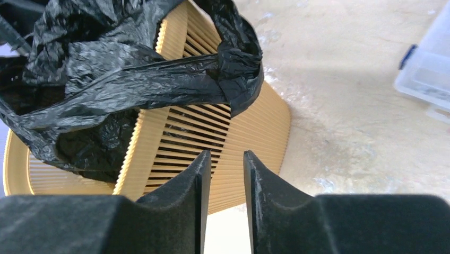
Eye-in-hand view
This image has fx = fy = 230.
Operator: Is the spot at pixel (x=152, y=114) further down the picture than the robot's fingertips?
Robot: no
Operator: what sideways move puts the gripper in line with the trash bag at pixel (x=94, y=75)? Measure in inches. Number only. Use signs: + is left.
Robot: 3.2
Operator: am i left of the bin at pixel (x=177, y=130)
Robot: no
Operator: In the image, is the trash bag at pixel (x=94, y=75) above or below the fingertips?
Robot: above
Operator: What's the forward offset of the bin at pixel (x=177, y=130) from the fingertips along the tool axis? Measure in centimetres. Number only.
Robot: 3.0
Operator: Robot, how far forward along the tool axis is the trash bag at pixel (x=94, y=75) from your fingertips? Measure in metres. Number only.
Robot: 0.040
